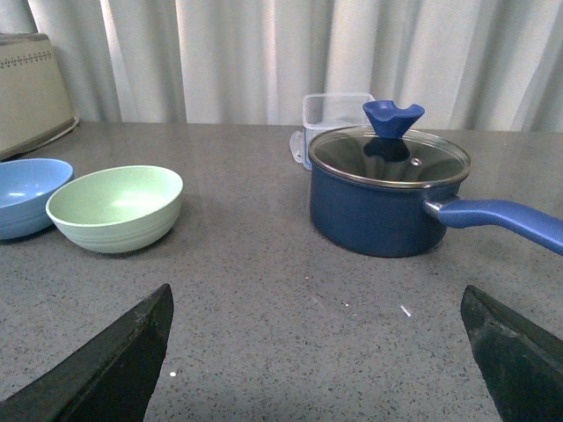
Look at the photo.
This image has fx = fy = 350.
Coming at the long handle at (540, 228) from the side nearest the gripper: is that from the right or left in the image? left
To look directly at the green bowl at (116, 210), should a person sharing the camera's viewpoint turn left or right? left
